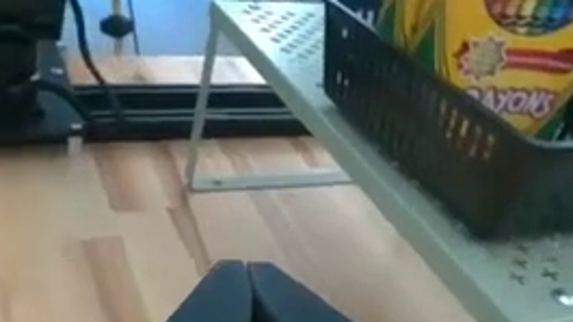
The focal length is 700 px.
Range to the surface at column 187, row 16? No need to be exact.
Estimated at 333 centimeters.
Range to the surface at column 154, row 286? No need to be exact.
Estimated at 44 centimeters.
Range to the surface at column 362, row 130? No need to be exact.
Estimated at 35 centimeters.
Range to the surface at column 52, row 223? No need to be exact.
Estimated at 48 centimeters.
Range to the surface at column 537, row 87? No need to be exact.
Estimated at 32 centimeters.
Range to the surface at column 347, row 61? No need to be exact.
Estimated at 34 centimeters.
